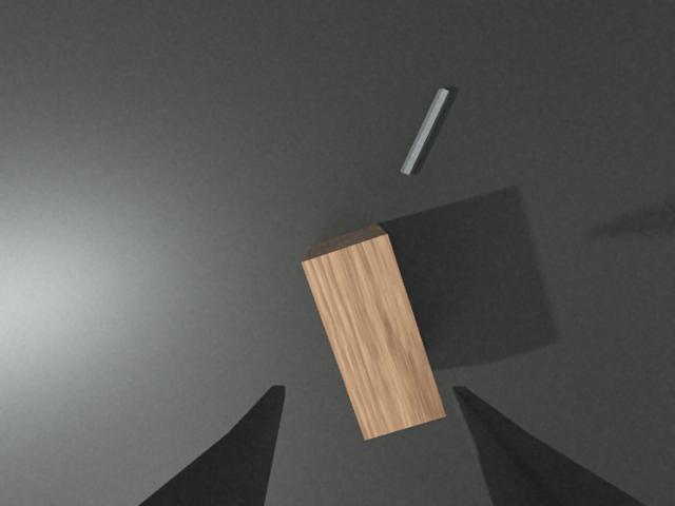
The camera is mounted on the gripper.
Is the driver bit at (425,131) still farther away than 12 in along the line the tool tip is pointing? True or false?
false
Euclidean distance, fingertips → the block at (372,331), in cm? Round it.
6 cm.
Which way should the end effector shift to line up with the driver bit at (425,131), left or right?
Right.
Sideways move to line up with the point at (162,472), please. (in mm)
Probably 141 mm to the left.
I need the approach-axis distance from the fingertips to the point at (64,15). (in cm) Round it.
The point at (64,15): 13 cm.
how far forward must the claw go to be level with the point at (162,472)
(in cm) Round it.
12 cm along the approach axis.
